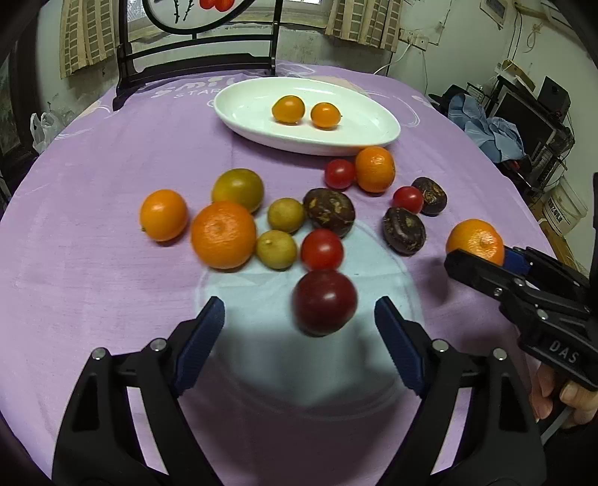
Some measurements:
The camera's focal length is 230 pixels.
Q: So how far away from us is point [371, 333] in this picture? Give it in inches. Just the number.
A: 5.3
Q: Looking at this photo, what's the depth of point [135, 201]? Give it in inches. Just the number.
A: 6.7
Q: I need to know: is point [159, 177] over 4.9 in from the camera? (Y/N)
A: Y
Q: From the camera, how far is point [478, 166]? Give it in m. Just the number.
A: 0.308
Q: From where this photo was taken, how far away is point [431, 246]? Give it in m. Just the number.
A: 0.187
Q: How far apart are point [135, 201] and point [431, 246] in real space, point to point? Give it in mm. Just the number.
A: 278
